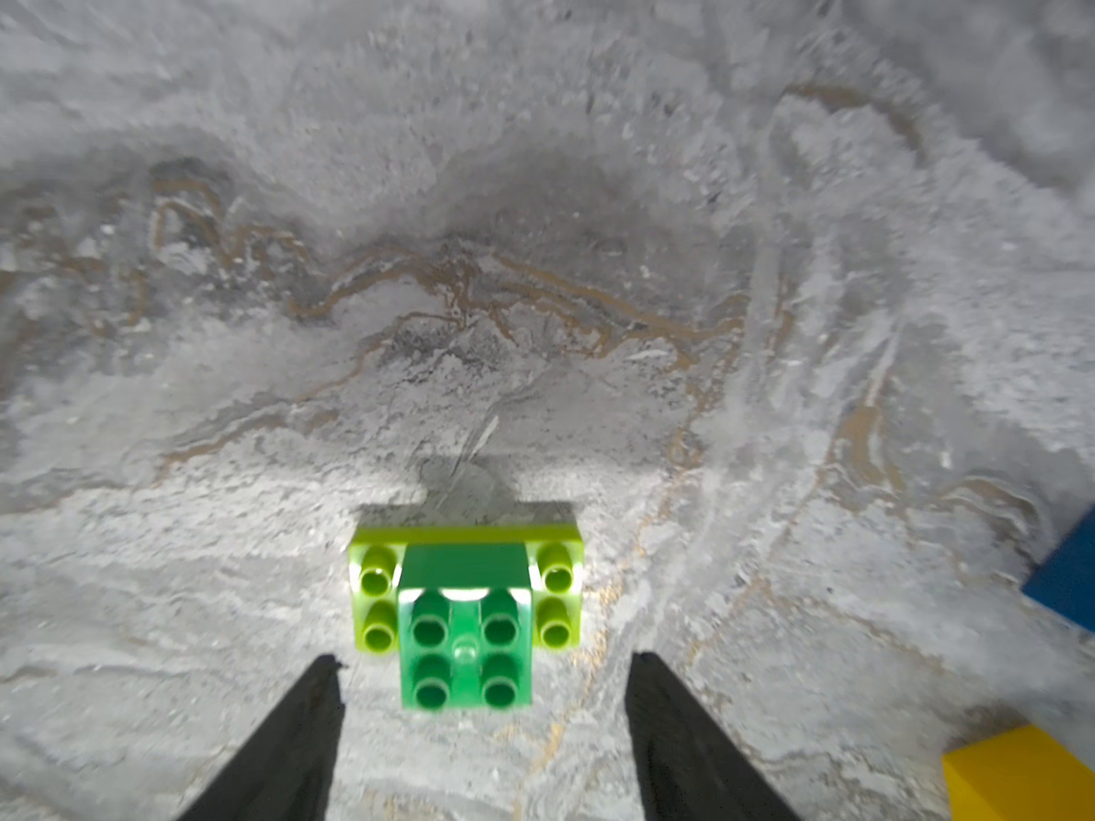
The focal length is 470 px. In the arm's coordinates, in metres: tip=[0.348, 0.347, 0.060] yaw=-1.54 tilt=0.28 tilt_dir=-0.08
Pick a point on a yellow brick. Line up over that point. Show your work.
Yellow brick: pixel (1025, 796)
Where the gripper would land: (492, 643)
Gap right in the picture ≈ 0.163 m
Gap up in the picture ≈ -0.064 m
Picture right, in the arm's axes = (cos(yaw), sin(yaw)) = (cos(-1.54), sin(-1.54)) = (0.031, -1.000)
Picture up, in the arm's axes = (-sin(yaw), cos(yaw)) = (1.000, 0.031)
Move = gap right · picture right + gap up · picture up = 0.163 · (0.031, -1.000) + (-0.064) · (1.000, 0.031) = (-0.059, -0.165) m
Goal = tip + move = (0.348, 0.347) + (-0.059, -0.165) = (0.289, 0.182) m
Length of the move = √((-0.059)² + (-0.165)²) = 0.175 m
Lined up before moving (within 0.02 m)? 0.175 ≥ 0.02, so no
